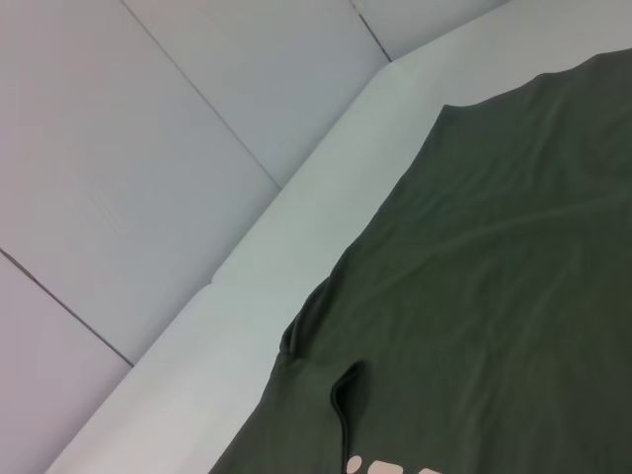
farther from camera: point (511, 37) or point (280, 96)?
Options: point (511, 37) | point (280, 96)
point (280, 96)
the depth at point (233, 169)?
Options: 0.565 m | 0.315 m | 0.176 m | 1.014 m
1.014 m
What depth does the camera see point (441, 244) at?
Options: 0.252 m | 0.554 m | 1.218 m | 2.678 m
0.554 m
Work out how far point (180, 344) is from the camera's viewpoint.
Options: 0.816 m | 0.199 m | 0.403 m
0.816 m
